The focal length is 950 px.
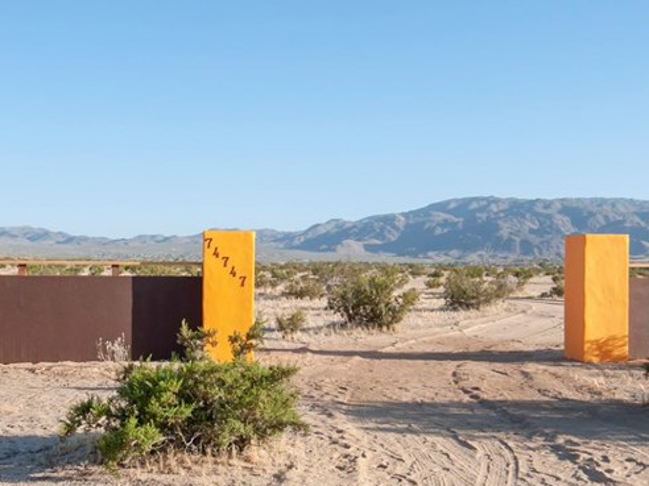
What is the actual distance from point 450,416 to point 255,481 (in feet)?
12.1

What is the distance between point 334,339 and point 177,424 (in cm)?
1143

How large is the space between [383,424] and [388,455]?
1.49 metres

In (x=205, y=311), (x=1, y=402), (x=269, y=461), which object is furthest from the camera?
(x=205, y=311)

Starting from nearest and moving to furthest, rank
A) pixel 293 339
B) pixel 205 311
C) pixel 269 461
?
1. pixel 269 461
2. pixel 205 311
3. pixel 293 339

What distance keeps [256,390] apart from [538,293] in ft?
115

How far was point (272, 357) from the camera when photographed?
16.6m

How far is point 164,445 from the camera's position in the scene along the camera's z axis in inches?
352

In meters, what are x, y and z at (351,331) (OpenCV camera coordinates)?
(0.63, 1.98, 21.44)

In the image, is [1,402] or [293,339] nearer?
[1,402]

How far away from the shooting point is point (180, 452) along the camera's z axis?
8.91 metres

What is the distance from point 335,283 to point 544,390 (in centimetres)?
2316

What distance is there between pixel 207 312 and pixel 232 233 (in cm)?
135

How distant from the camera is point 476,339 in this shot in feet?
66.6

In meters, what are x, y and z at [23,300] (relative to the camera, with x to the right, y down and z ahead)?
(-5.04, 0.97, 16.71)

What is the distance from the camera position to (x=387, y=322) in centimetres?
2178

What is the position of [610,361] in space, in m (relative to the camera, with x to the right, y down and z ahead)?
(4.98, 2.08, 16.26)

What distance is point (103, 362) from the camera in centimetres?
1657

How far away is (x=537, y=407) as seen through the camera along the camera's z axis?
12.0m

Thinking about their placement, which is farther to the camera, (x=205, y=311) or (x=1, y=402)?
(x=205, y=311)

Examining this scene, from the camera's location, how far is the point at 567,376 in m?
14.6

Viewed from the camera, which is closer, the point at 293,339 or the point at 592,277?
the point at 592,277

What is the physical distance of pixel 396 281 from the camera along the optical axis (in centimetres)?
2429
